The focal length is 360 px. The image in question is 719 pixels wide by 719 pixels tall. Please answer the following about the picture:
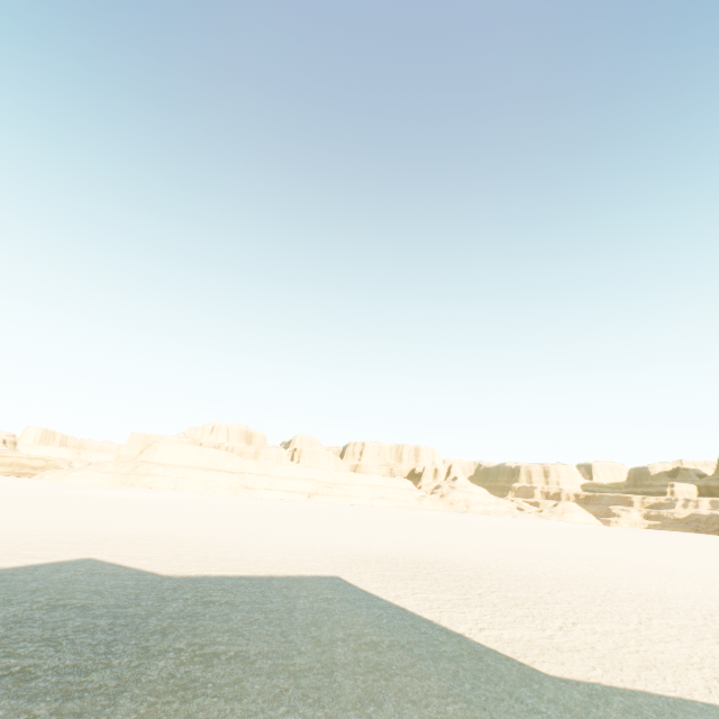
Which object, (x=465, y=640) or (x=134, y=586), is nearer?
(x=465, y=640)

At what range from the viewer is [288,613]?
1033cm

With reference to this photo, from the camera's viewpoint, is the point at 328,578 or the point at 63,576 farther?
the point at 328,578

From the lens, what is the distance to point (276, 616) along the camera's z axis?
10.1m

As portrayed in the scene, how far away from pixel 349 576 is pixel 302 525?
2099 centimetres

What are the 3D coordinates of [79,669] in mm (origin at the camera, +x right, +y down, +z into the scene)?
(-5144, 5680, 6598)

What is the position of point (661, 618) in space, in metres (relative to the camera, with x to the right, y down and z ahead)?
(10.95, 9.40, 13.05)

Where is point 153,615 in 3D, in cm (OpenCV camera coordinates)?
(-540, 669, 941)

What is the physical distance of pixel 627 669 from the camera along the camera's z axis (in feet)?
28.1

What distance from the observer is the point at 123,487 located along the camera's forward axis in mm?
61844

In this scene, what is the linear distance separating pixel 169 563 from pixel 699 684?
17189mm

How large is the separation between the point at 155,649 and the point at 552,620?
11.6 metres

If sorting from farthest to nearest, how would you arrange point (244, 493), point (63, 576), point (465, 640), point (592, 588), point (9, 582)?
point (244, 493), point (592, 588), point (63, 576), point (9, 582), point (465, 640)

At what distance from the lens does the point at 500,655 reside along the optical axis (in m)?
8.71

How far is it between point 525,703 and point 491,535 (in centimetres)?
3850

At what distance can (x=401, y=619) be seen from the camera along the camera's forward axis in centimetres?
1065

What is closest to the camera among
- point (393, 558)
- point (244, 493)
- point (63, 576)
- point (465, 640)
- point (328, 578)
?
point (465, 640)

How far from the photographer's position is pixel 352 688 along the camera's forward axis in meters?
6.72

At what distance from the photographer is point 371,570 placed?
17.1 m

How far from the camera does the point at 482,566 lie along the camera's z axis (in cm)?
2045

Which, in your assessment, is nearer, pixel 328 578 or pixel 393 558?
pixel 328 578

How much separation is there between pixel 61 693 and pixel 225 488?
74.8 meters

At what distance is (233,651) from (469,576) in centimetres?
1324
